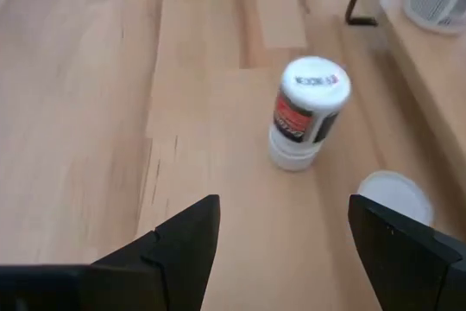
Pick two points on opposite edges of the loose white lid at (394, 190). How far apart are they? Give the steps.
Real size ≈ 4.5 cm
Opposite edges: (365, 177), (431, 208)
Size in the image = √((431 - 365)² + (208 - 177)²) = 73 px
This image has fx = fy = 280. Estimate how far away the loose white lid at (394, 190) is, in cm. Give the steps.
Depth = focal length × real size / size in the image = 280 × 4.5 / 73 = 17.3 cm
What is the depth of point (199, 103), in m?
0.209
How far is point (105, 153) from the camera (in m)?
0.182
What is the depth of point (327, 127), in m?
0.144
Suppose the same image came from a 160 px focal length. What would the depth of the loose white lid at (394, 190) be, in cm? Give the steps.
Depth = focal length × real size / size in the image = 160 × 4.5 / 73 = 9.9 cm
